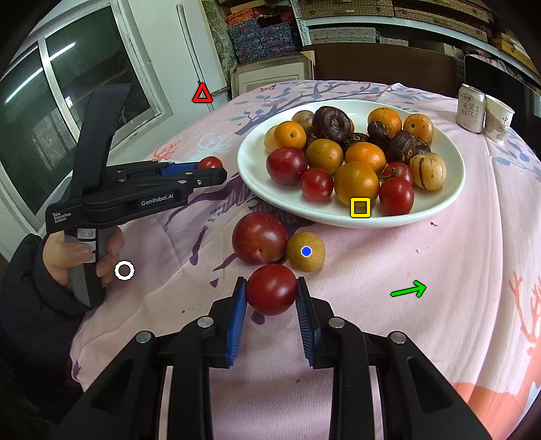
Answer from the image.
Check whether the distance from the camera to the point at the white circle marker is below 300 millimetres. Yep.
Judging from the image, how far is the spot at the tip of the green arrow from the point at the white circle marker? 289 millimetres.
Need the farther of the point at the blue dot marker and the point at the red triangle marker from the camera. The point at the red triangle marker.
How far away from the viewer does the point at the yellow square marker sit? 156 millimetres.
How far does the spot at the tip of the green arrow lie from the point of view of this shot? 114 millimetres.
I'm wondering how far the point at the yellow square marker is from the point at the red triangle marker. 1520 millimetres.
